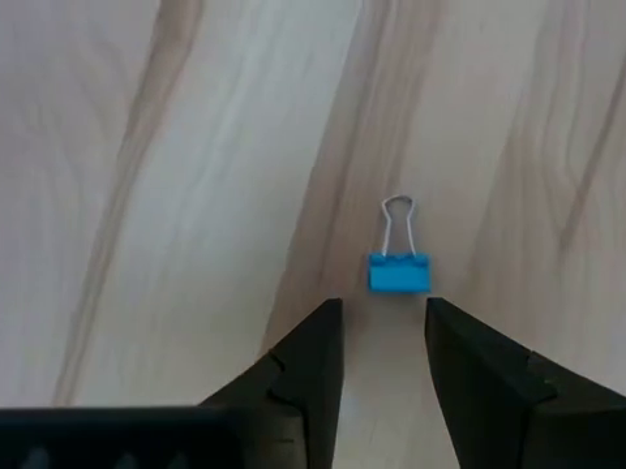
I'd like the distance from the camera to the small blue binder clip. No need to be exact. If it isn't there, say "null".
0.11 m.

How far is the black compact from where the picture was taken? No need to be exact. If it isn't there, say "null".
null

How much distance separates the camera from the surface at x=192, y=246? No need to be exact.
Around 0.11 m.

